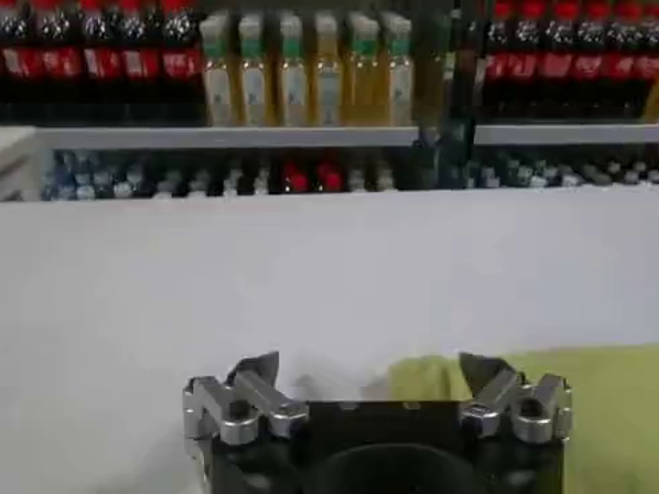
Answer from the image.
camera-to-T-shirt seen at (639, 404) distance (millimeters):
218
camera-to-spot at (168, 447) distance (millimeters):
197
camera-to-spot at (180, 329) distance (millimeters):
267
